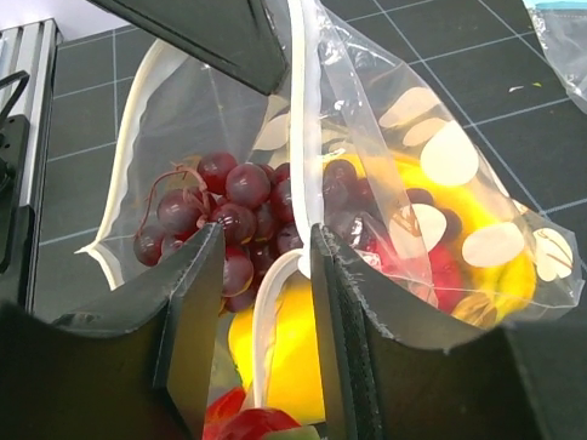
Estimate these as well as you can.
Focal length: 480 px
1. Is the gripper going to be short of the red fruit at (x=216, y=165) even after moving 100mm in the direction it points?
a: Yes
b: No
b: No
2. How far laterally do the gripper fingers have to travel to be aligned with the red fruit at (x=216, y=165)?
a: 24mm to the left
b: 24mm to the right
a: 24mm to the left
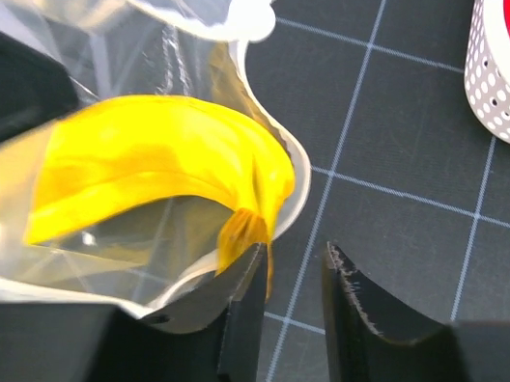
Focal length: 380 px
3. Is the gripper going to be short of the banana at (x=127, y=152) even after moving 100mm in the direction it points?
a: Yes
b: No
b: No
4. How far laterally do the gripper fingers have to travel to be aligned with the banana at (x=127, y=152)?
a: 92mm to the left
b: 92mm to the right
a: 92mm to the left
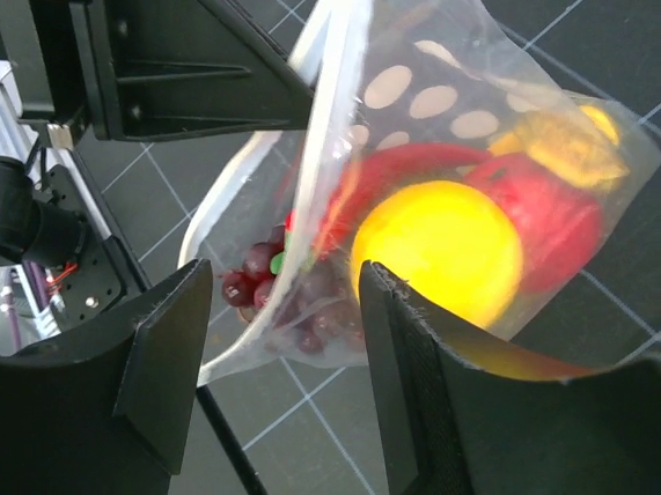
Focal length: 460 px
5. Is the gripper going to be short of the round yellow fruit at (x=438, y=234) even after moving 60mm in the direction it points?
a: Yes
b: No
b: No
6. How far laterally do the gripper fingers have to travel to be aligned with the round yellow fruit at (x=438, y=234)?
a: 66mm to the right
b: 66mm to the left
a: 66mm to the right
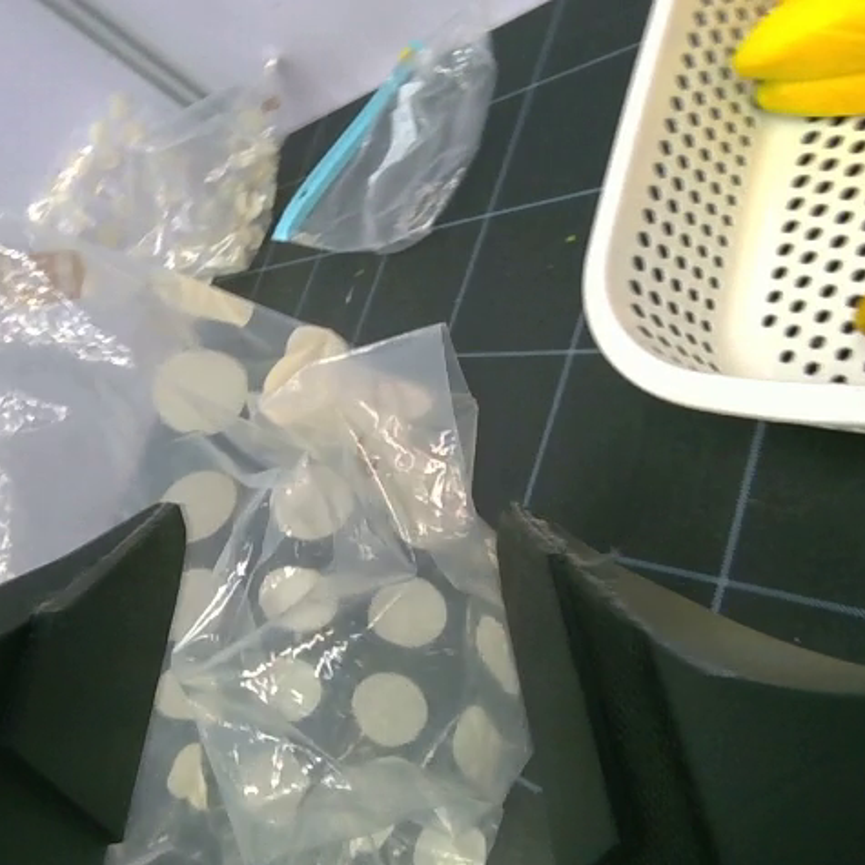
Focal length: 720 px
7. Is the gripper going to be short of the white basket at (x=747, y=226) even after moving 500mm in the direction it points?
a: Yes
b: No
b: No
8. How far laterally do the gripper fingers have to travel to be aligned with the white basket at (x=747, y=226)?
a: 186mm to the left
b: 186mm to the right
b: 186mm to the right
